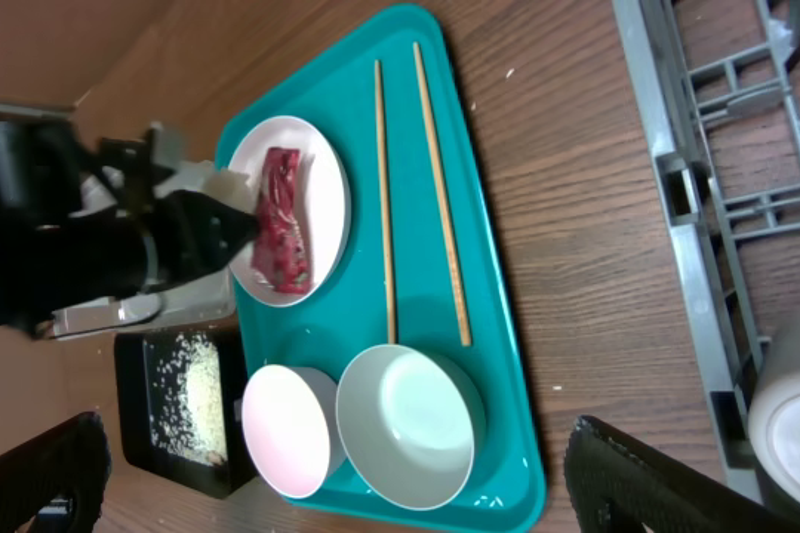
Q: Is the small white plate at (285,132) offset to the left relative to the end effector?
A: Yes
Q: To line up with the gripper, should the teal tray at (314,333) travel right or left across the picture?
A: Right
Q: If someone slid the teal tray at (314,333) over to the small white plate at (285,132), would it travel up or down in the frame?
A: Up
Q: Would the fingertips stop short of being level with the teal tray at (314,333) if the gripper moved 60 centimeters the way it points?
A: No
